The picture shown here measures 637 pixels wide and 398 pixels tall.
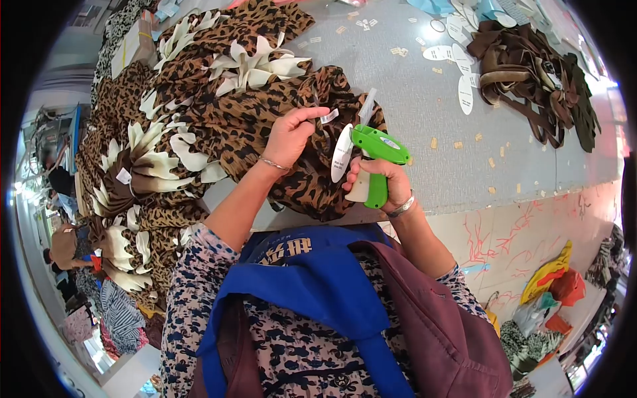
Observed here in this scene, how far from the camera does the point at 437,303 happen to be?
0.521ft

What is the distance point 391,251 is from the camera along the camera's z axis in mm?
222

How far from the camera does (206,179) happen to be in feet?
1.332

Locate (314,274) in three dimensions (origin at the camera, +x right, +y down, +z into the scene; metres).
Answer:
(-0.014, 0.084, 0.230)

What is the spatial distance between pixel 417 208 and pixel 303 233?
0.201 meters

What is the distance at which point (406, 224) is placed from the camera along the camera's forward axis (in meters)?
0.331

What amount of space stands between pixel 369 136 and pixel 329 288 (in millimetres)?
228

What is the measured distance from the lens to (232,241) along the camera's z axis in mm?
275

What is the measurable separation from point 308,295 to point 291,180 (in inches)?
8.70

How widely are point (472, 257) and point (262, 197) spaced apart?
1.476 meters

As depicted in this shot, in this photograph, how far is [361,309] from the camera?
0.171 metres

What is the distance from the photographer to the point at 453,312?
0.150m

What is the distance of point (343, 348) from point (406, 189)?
0.253m

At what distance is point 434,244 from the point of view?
1.060ft

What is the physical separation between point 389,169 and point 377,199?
2.03 inches

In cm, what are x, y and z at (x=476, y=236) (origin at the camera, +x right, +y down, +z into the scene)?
(105.3, 23.5, 112.7)

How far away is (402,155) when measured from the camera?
308 mm

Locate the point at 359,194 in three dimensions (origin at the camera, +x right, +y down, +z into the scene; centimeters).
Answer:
(5.4, -1.3, 32.2)
